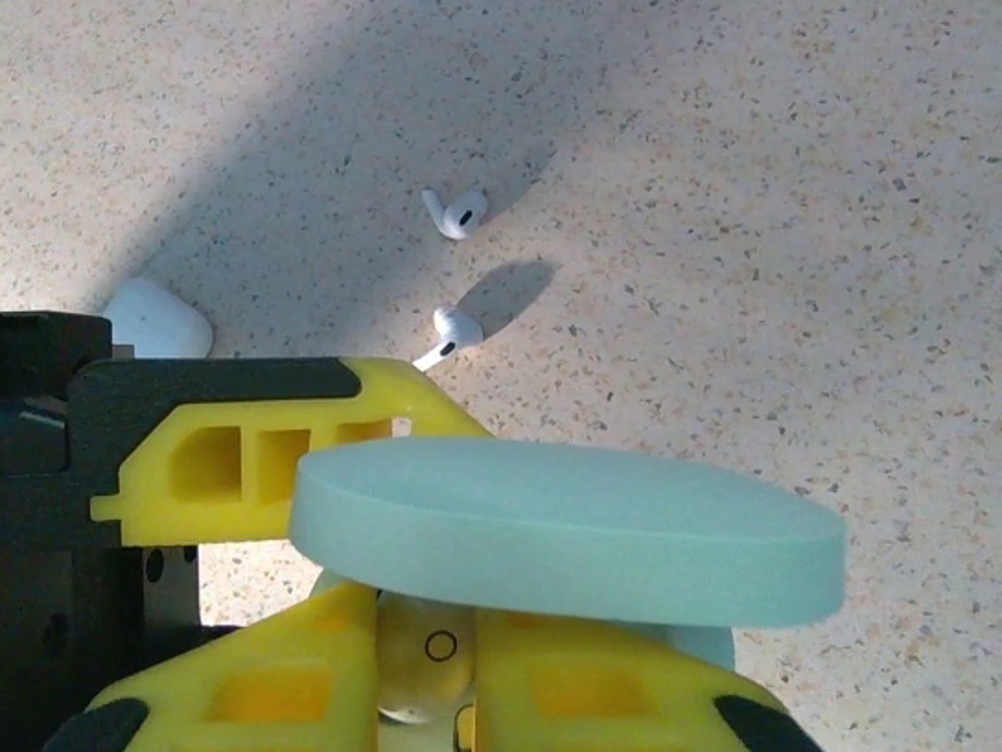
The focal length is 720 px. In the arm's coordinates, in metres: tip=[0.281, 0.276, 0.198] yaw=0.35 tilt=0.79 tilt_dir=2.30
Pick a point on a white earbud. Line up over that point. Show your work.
White earbud: at (435, 664)
Spot straight below the gripper: (427, 621)
Gap right in the picture ~ 0.000 m
Gap up in the picture ~ -0.005 m
Picture right, in the arm's axes = (cos(yaw), sin(yaw)) = (cos(0.35), sin(0.35)) = (0.939, 0.343)
Picture up, in the arm's axes = (-sin(yaw), cos(yaw)) = (-0.343, 0.939)
Move = gap right * picture right + gap up * picture up = 0.000 * (0.939, 0.343) + (-0.005) * (-0.343, 0.939) = (0.002, -0.005) m
Target = tip + move = (0.281, 0.276) + (0.002, -0.005) = (0.283, 0.271) m
Distance to move = sqrt(0.002**2 + (-0.005)**2) = 0.005 m
Already lined up (within 0.02 m)? 0.005 < 0.02, so yes
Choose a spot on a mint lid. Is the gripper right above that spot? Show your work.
Mint lid: at (560, 531)
Spot straight below the gripper: (427, 621)
Gap right in the picture ~ 0.023 m
Gap up in the picture ~ 0.011 m
Picture right, in the arm's axes = (cos(yaw), sin(yaw)) = (cos(0.35), sin(0.35)) = (0.939, 0.343)
Picture up, in the arm's axes = (-sin(yaw), cos(yaw)) = (-0.343, 0.939)
Move = gap right * picture right + gap up * picture up = 0.023 * (0.939, 0.343) + 0.011 * (-0.343, 0.939) = (0.018, 0.018) m
Target = tip + move = (0.281, 0.276) + (0.018, 0.018) = (0.299, 0.294) m
Distance to move = sqrt(0.018**2 + 0.018**2) = 0.025 m
Lined up (within 0.02 m)? 0.025 >= 0.02, so no
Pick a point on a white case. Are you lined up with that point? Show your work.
White case: at (159, 317)
Spot straight below the gripper: (427, 621)
Gap right in the picture ~ -0.193 m
Gap up in the picture ~ 0.114 m
Picture right, in the arm's axes = (cos(yaw), sin(yaw)) = (cos(0.35), sin(0.35)) = (0.939, 0.343)
Picture up, in the arm's axes = (-sin(yaw), cos(yaw)) = (-0.343, 0.939)
Move = gap right * picture right + gap up * picture up = -0.193 * (0.939, 0.343) + 0.114 * (-0.343, 0.939) = (-0.220, 0.041) m
Target = tip + move = (0.281, 0.276) + (-0.220, 0.041) = (0.061, 0.317) m
Distance to move = sqrt((-0.220)**2 + 0.041**2) = 0.224 m
Lined up (within 0.02 m)? 0.224 >= 0.02, so no
